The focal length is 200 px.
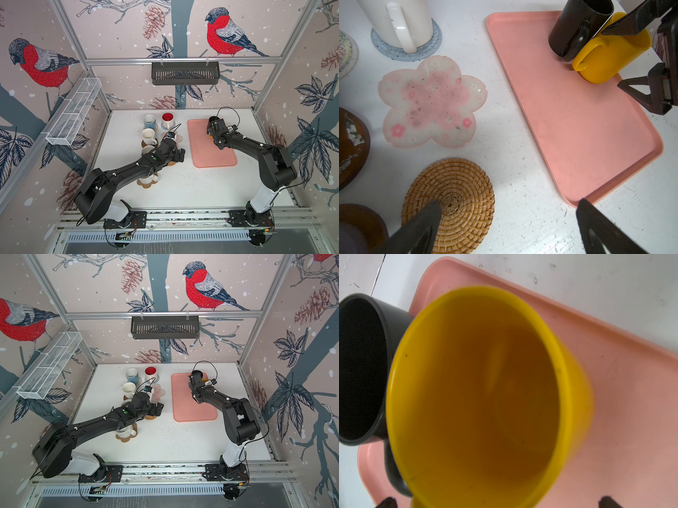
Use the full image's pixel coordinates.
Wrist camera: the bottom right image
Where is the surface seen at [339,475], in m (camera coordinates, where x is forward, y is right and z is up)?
(0.295, -0.261, -0.137)

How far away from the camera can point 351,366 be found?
0.14m

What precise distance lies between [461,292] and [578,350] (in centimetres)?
10.1

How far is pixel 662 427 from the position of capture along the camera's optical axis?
0.409 feet

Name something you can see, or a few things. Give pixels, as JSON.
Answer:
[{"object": "yellow cup", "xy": [479, 407]}]

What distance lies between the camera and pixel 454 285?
208 millimetres

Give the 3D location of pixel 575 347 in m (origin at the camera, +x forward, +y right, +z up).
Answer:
(0.150, 0.048, 0.022)

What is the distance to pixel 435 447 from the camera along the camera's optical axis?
0.10 m

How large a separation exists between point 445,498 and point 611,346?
130mm

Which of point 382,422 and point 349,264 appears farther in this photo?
point 349,264

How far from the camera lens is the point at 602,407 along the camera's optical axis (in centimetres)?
14.0

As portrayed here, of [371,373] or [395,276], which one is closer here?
[371,373]

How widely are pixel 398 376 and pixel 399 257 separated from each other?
0.24 metres

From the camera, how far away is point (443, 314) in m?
0.08

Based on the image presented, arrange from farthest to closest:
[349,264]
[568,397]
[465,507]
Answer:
[349,264] > [465,507] > [568,397]

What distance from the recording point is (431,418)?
0.10 m

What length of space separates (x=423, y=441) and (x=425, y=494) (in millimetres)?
25

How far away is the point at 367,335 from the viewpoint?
0.451 ft
